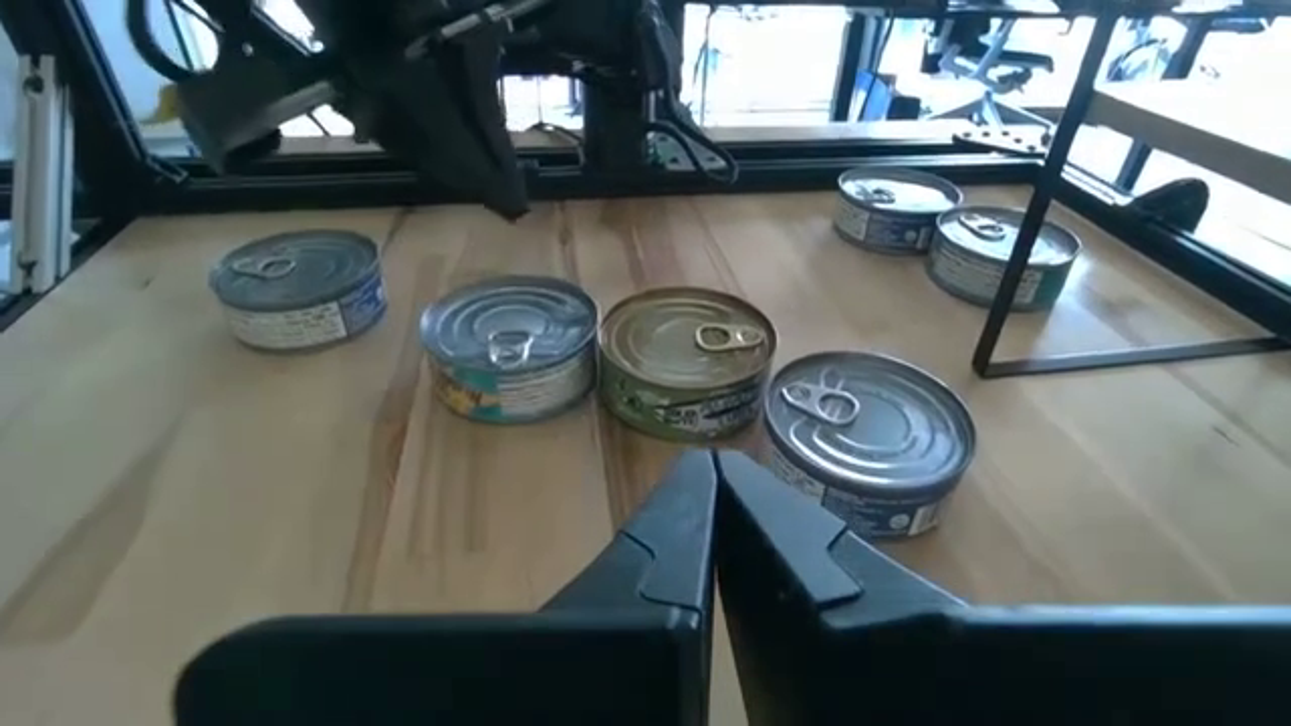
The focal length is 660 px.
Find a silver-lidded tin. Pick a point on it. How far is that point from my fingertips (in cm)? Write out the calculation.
Where the fingertips would meet: at (723, 477), depth ≈ 10.9 cm
Silver-lidded tin: at (872, 434), depth ≈ 26.4 cm
Forward = object depth − fingertip depth = 26.4 − 10.9 = 15.5 cm
Right of the fingertips ≈ 7.5 cm
Down from the fingertips ≈ 0.9 cm
Total distance = √(forward² + right² + down²) = √(15.5² + 7.5² + 0.9²) = 17.2 cm
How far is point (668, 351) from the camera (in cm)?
30.4
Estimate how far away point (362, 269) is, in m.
0.35
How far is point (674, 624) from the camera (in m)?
0.04
